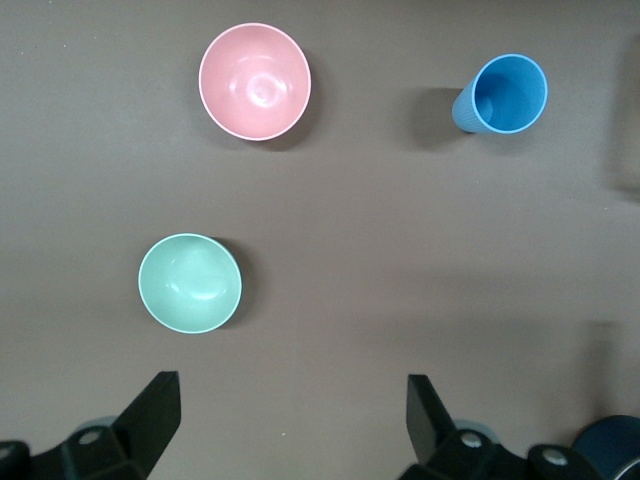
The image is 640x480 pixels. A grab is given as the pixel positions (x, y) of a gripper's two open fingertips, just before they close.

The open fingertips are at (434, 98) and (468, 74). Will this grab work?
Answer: No

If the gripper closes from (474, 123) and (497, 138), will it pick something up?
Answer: No

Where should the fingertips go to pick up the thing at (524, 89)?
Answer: [[471, 69], [504, 140]]

